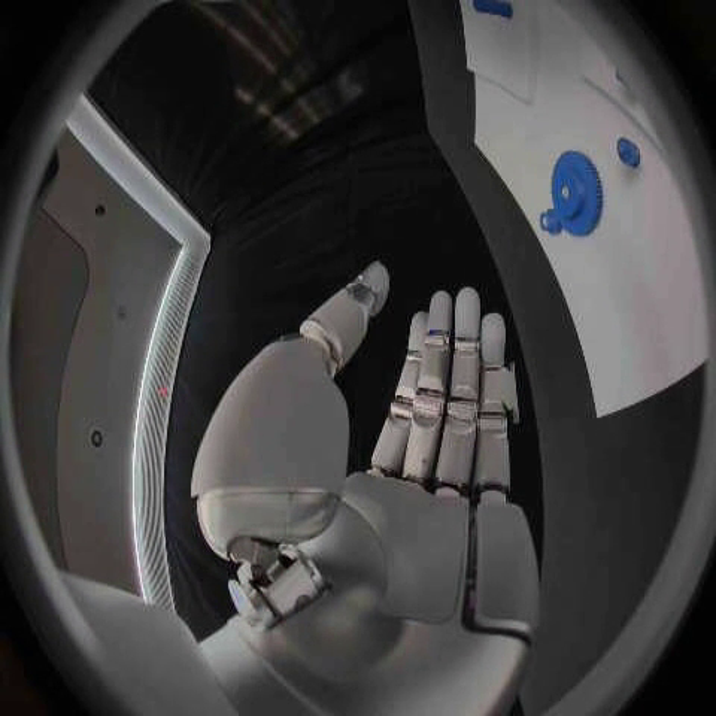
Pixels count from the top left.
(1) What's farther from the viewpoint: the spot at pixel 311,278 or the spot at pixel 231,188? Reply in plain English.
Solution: Farther: the spot at pixel 231,188
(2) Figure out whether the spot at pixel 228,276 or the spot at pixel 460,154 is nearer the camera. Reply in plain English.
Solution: The closer one is the spot at pixel 460,154.
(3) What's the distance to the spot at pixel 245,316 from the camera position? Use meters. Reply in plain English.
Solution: Close to 0.915 m.
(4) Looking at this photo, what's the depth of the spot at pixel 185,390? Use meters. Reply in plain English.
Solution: Depth: 1.000 m.
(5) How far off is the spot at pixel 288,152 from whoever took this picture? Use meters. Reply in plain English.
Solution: 1.014 m.
